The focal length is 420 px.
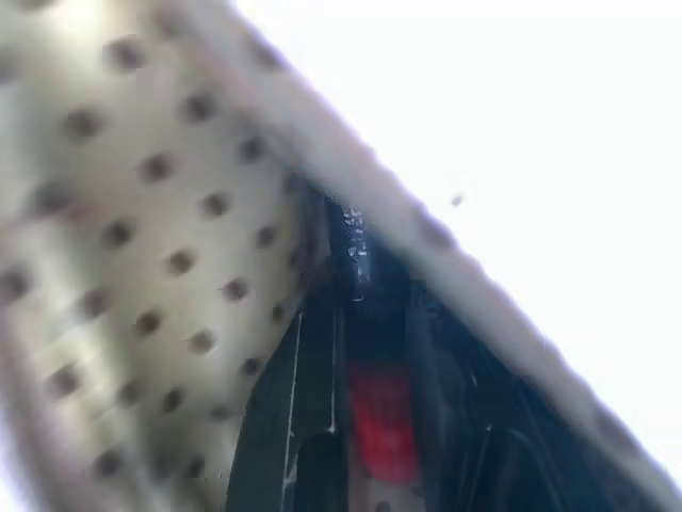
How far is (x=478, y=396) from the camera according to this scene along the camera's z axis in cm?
6.2

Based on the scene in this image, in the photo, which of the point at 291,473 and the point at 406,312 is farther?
the point at 406,312

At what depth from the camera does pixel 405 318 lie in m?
0.08

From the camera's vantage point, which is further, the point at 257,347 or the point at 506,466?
the point at 257,347

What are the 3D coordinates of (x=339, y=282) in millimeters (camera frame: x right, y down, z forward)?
(1, 5, 80)

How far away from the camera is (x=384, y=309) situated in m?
0.08

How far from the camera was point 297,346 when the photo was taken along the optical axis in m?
0.07

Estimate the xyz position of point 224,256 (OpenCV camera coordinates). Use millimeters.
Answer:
(-19, 0, 72)

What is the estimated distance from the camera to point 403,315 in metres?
0.08

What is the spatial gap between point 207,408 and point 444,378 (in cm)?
4.2

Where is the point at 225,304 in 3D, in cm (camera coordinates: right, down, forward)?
(-2.1, 0.9, 7.8)

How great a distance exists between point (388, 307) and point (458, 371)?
2.0 centimetres

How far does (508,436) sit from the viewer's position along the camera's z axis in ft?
0.19

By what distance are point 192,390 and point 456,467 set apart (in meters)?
0.05

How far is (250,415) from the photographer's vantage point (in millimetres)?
62

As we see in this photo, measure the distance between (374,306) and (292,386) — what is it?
2.4 centimetres

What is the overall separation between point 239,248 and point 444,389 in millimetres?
41

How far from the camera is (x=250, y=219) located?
0.241ft

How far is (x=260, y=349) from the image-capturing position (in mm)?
80
